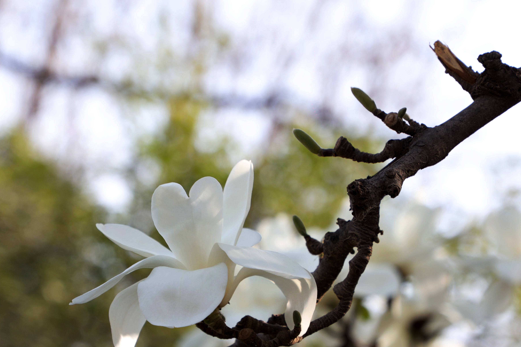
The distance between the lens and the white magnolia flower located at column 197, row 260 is thirty-six centimetres.
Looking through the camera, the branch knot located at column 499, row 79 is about thirty-five centimetres away.
